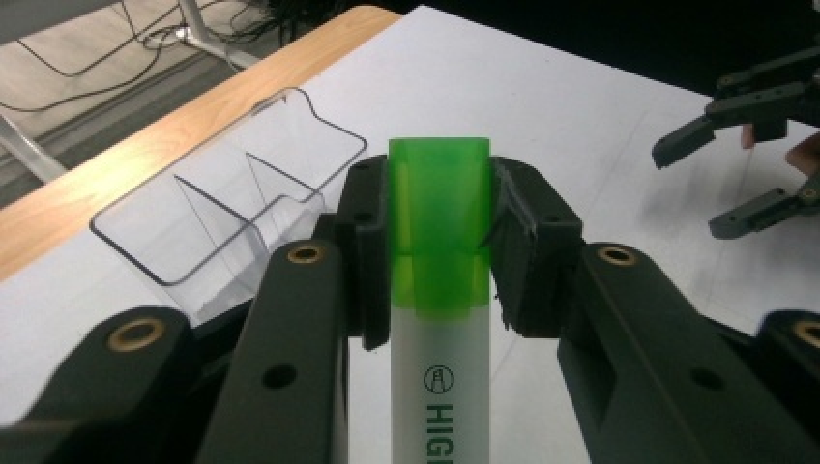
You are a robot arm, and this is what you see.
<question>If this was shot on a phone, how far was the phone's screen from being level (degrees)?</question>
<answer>approx. 38°</answer>
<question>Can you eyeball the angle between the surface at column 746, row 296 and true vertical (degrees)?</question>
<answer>approx. 90°</answer>
